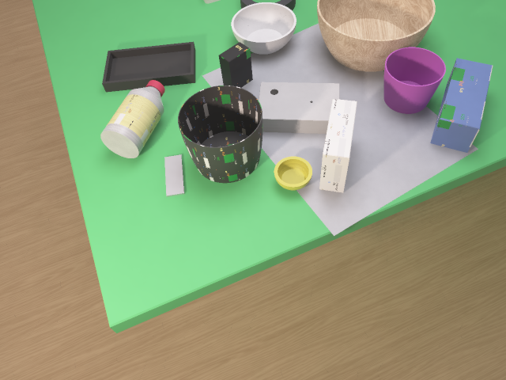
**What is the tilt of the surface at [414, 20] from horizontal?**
approx. 69 deg

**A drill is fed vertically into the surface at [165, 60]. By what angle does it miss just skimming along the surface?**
approx. 90 deg

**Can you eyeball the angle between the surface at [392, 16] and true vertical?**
approx. 26 deg

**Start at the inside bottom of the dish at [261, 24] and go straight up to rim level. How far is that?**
approx. 4.1 cm

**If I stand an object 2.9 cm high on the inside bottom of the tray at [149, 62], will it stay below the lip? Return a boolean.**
false

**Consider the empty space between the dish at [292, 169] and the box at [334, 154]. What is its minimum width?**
approx. 1.3 cm

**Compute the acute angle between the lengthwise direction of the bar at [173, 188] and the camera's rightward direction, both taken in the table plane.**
approx. 81 deg

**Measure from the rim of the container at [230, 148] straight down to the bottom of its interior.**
approx. 9.0 cm

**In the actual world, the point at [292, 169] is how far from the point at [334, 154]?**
approx. 9.9 cm

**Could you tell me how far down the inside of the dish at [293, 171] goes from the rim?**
approx. 1.7 cm

